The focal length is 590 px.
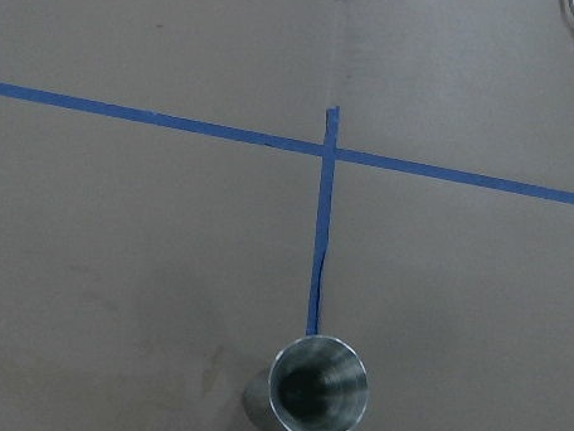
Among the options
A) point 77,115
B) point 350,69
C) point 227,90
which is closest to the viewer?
point 77,115

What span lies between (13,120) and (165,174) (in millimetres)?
111

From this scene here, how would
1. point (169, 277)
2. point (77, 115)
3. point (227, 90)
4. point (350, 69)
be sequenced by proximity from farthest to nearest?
point (350, 69) → point (227, 90) → point (77, 115) → point (169, 277)

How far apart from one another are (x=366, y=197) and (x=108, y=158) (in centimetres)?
18.9

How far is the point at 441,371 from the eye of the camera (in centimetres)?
40.6

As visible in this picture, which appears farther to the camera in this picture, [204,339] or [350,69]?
[350,69]

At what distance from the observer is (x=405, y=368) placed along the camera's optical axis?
40.2cm

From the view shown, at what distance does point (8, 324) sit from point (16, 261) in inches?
1.59

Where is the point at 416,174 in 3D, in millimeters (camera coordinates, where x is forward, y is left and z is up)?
(456, -100, 32)

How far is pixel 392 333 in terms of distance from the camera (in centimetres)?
40.8

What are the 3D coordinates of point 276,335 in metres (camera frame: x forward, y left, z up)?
(0.391, 0.007, -0.081)

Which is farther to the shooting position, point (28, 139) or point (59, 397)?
point (28, 139)

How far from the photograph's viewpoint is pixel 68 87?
1.388ft

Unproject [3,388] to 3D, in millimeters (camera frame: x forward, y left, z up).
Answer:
(349, 170, -104)

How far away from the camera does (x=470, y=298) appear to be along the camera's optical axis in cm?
43.0

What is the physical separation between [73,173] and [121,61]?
97 millimetres

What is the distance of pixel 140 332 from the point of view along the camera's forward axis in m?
0.38

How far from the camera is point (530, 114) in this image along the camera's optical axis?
499mm

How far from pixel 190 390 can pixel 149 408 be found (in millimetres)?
27

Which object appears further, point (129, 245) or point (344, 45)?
point (344, 45)

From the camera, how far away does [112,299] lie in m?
0.38

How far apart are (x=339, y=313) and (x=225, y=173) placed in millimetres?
128

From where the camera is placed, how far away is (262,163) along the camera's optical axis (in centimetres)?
43.3
